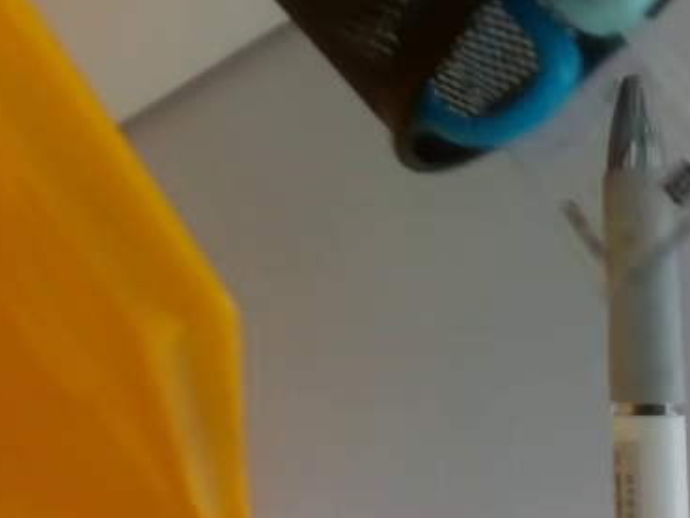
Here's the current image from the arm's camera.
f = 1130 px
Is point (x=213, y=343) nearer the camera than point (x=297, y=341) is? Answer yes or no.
Yes.

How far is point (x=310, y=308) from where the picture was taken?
32.6 cm.

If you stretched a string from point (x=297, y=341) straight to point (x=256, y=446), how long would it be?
3.2 cm.

